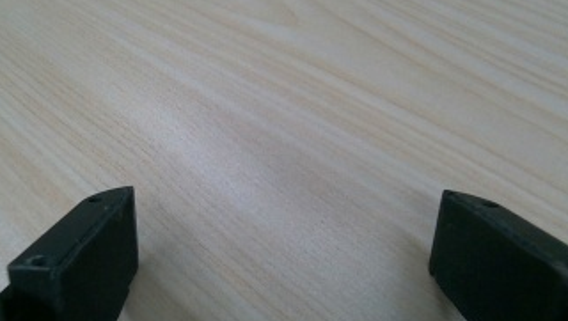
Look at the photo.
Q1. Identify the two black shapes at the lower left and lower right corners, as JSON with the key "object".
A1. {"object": "gripper fingers"}

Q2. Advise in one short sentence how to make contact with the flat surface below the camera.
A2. Lower slowly and touch it lightly to avoid scratching it.

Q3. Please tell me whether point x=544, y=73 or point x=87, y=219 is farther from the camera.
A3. Point x=544, y=73 is the farther one.

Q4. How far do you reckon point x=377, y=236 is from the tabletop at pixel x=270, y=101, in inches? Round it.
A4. That's roughly 2 inches.

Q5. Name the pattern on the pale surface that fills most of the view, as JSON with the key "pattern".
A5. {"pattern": "wood grain"}

